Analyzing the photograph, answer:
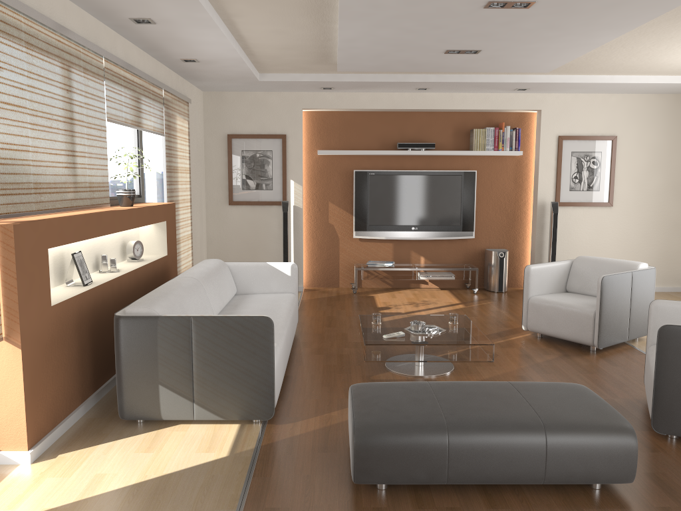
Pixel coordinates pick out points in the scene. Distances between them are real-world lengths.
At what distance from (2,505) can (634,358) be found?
4445mm

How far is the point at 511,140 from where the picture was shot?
752 cm

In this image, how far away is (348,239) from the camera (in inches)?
308

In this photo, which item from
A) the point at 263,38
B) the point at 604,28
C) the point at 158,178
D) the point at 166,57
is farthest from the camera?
the point at 158,178

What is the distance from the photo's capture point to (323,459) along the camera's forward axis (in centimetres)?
301

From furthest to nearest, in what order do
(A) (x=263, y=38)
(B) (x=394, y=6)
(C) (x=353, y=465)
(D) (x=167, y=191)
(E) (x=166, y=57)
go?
(D) (x=167, y=191) → (E) (x=166, y=57) → (A) (x=263, y=38) → (B) (x=394, y=6) → (C) (x=353, y=465)

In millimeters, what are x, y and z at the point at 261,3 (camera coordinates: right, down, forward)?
(-529, -1691, 3962)

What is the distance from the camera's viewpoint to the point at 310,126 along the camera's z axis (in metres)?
7.63

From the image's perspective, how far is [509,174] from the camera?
7.74 m

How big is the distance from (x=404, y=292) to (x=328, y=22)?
156 inches

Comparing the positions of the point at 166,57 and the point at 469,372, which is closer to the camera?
the point at 469,372

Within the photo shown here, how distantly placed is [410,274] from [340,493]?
211 inches

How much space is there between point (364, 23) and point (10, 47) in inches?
88.8

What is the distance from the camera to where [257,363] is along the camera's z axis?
10.9ft

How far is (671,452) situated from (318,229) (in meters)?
5.30

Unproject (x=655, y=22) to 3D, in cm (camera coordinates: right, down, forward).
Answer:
(234, -173, 438)

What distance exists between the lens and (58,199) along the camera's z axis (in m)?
3.45

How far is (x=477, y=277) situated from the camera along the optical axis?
746 centimetres

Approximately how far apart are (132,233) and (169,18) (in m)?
1.97

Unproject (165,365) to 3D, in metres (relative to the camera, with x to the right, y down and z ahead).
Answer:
(-0.98, 0.62, 3.33)

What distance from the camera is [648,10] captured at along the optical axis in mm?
3813

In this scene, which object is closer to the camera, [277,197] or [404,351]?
[404,351]

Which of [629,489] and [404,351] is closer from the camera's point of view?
[629,489]
